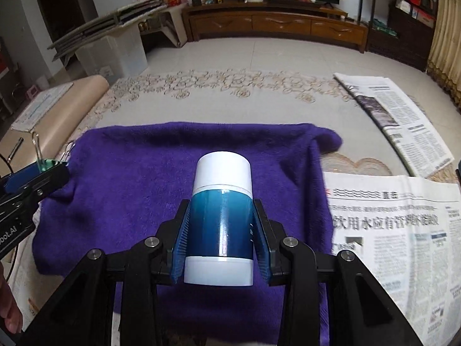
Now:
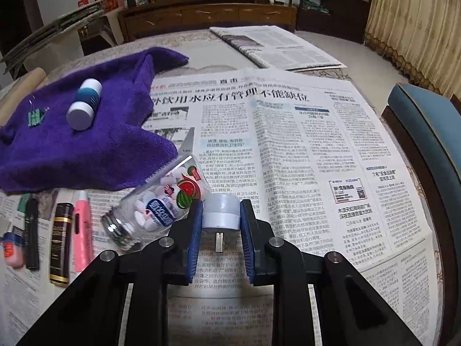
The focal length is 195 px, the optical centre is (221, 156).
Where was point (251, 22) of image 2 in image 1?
[323, 38]
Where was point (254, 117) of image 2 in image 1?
[411, 256]
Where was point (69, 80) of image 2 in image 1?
[168, 132]
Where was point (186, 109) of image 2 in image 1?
[360, 242]
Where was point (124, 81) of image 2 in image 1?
[268, 163]
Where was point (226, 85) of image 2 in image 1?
[389, 204]
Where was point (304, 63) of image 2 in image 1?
[433, 162]
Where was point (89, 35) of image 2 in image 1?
[150, 30]
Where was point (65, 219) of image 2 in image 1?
out of view
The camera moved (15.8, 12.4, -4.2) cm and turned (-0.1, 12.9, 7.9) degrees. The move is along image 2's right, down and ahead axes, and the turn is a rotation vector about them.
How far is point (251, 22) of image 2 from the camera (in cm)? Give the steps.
In image 1: (323, 38)
Lens distortion: too large to triangulate
Depth by eye ~ 161.8 cm
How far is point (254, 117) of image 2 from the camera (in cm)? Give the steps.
In image 1: (411, 256)
Lens distortion: too large to triangulate
Depth by eye ~ 20.3 cm
